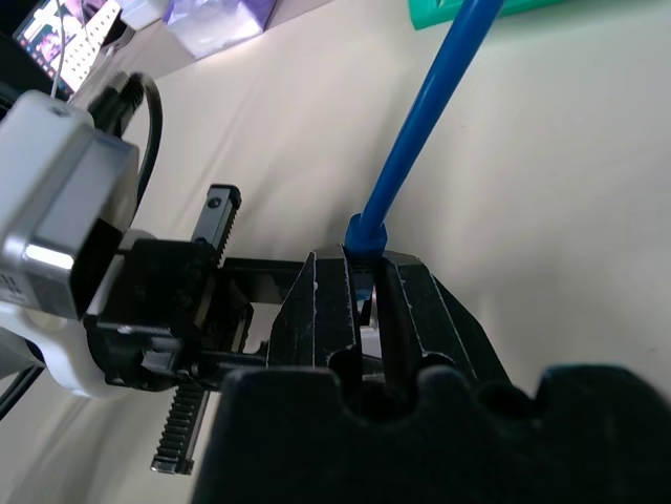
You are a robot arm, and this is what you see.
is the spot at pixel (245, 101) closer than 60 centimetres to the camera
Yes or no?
yes

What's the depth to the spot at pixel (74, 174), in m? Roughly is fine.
The depth is 0.09 metres.

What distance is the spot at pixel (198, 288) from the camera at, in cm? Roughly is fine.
14 centimetres.

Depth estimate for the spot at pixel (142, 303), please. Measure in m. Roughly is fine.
The camera is 0.13 metres from the spot at pixel (142, 303).

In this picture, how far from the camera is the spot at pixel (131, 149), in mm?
101 millimetres, roughly.

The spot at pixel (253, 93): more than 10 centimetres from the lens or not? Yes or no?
yes

